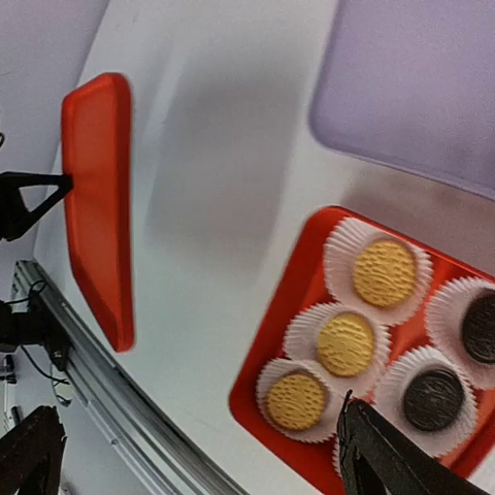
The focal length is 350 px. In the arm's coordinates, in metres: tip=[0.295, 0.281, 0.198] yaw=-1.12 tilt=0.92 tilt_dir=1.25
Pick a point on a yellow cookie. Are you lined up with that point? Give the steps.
Yellow cookie: pixel (347, 335)
Going straight down, the gripper lands at: (377, 340)
Gap right in the image ≈ -0.025 m
Gap up in the image ≈ 0.003 m
Image right, in the arm's axes = (cos(yaw), sin(yaw)) = (cos(-1.12), sin(-1.12)) = (0.436, -0.900)
Image up, in the arm's axes = (-sin(yaw), cos(yaw)) = (0.900, 0.436)
Move = gap right × image right + gap up × image up = -0.025 × (0.436, -0.900) + 0.003 × (0.900, 0.436) = (-0.008, 0.024) m
Goal = tip + move = (0.295, 0.281) + (-0.008, 0.024) = (0.287, 0.305) m
Distance to move = √((-0.008)² + 0.024²) = 0.025 m
Lined up (within 0.02 m)? 0.025 ≥ 0.02, so no
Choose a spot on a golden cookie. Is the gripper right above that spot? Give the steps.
Golden cookie: pixel (386, 270)
Going straight down, the gripper lands at: (377, 340)
Gap right in the image ≈ 0.008 m
Gap up in the image ≈ 0.051 m
Image right, in the arm's axes = (cos(yaw), sin(yaw)) = (cos(-1.12), sin(-1.12)) = (0.436, -0.900)
Image up, in the arm's axes = (-sin(yaw), cos(yaw)) = (0.900, 0.436)
Move = gap right × image right + gap up × image up = 0.008 × (0.436, -0.900) + 0.051 × (0.900, 0.436) = (0.049, 0.015) m
Goal = tip + move = (0.295, 0.281) + (0.049, 0.015) = (0.344, 0.296) m
Distance to move = √(0.049² + 0.015²) = 0.051 m
Lined up (within 0.02 m)? 0.051 ≥ 0.02, so no
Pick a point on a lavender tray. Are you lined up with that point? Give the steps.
Lavender tray: pixel (427, 93)
Going straight down, the gripper lands at: (377, 340)
Gap right in the image ≈ 0.061 m
Gap up in the image ≈ 0.184 m
Image right, in the arm's axes = (cos(yaw), sin(yaw)) = (cos(-1.12), sin(-1.12)) = (0.436, -0.900)
Image up, in the arm's axes = (-sin(yaw), cos(yaw)) = (0.900, 0.436)
Move = gap right × image right + gap up × image up = 0.061 × (0.436, -0.900) + 0.184 × (0.900, 0.436) = (0.192, 0.025) m
Goal = tip + move = (0.295, 0.281) + (0.192, 0.025) = (0.487, 0.306) m
Distance to move = √(0.192² + 0.025²) = 0.194 m
Lined up (within 0.02 m)? 0.194 ≥ 0.02, so no
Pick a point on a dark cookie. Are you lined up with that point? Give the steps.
Dark cookie: pixel (433, 397)
Going straight down, the gripper lands at: (377, 340)
Gap right in the image ≈ 0.044 m
Gap up in the image ≈ -0.041 m
Image right, in the arm's axes = (cos(yaw), sin(yaw)) = (cos(-1.12), sin(-1.12)) = (0.436, -0.900)
Image up, in the arm's axes = (-sin(yaw), cos(yaw)) = (0.900, 0.436)
Move = gap right × image right + gap up × image up = 0.044 × (0.436, -0.900) + (-0.041) × (0.900, 0.436) = (-0.018, -0.057) m
Goal = tip + move = (0.295, 0.281) + (-0.018, -0.057) = (0.277, 0.224) m
Distance to move = √((-0.018)² + (-0.057)²) = 0.060 m
Lined up (within 0.02 m)? 0.060 ≥ 0.02, so no
